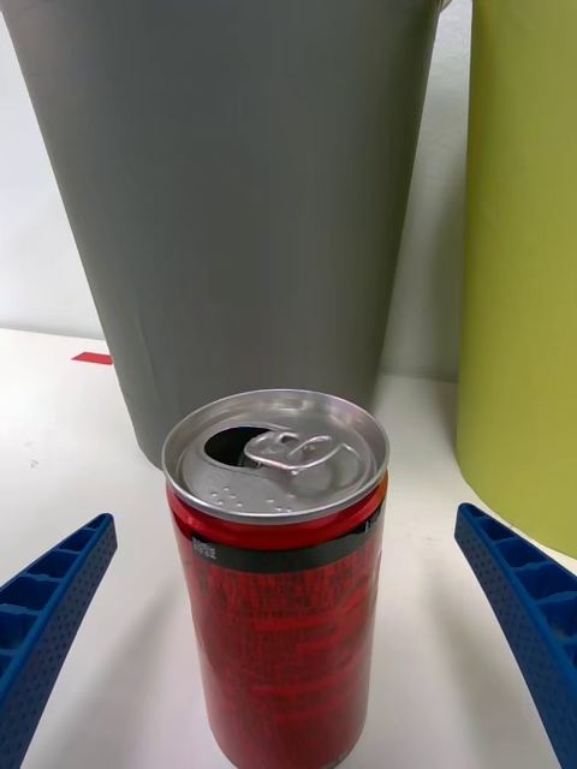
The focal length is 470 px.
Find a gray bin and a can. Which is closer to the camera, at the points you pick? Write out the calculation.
Gray bin: pixel (215, 198), depth ≈ 17.8 cm
Can: pixel (279, 526), depth ≈ 9.0 cm
Compare the depths: 9.0 < 17.8
Answer: can
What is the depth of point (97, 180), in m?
0.186
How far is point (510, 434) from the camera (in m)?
0.215
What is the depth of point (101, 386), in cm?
38.3
